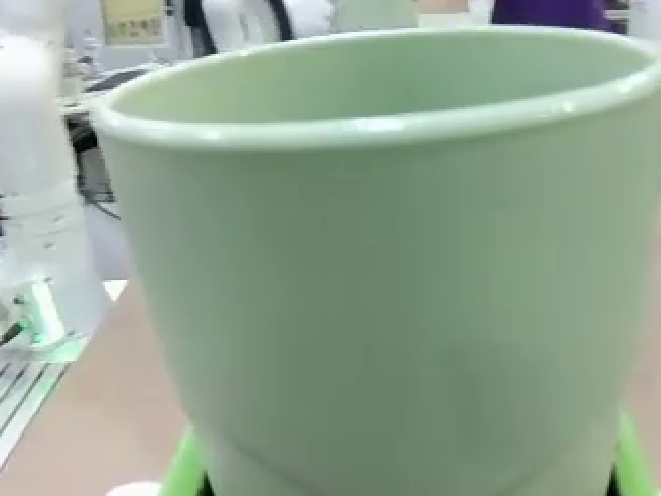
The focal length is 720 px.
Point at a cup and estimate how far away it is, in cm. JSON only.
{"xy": [391, 228], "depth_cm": 6.3}
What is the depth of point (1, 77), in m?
0.76
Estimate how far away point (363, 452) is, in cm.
7.5
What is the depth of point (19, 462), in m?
0.45
